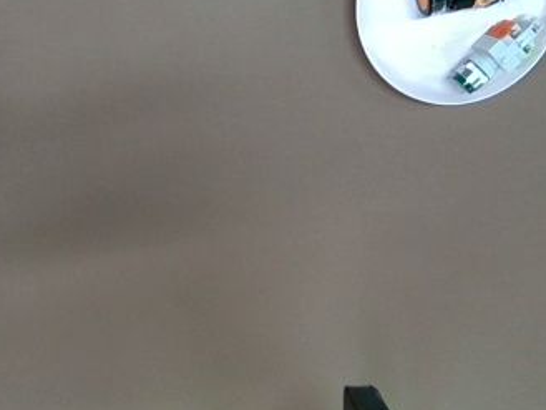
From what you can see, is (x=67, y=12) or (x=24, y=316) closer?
(x=67, y=12)

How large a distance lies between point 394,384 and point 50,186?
42.8cm

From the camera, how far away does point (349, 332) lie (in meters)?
0.708

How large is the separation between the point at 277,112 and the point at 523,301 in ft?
1.090

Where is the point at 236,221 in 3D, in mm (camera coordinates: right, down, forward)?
(-38, 16, 652)

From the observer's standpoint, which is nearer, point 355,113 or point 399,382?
point 355,113

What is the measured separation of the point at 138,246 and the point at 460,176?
0.329 m

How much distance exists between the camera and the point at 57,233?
2.095ft

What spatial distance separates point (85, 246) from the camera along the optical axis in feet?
2.121

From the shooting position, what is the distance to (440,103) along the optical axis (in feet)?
1.999

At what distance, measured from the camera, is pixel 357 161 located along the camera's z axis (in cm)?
64.2

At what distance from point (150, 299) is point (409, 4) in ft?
1.272

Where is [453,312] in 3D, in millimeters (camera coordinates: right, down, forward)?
(188, 113, 711)

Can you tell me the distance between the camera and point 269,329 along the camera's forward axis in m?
0.698

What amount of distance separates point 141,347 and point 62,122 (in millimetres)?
259

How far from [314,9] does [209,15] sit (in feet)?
0.315

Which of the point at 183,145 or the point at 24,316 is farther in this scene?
the point at 24,316

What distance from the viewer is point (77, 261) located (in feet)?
2.135

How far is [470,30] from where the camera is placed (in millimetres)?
605

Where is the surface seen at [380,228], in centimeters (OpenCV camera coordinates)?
(10.7, 2.3, 66.8)

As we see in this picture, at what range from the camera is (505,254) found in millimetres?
691

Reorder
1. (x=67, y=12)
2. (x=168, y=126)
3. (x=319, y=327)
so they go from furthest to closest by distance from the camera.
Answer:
(x=319, y=327) > (x=168, y=126) > (x=67, y=12)

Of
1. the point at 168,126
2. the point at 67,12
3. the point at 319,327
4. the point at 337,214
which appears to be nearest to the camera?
the point at 67,12
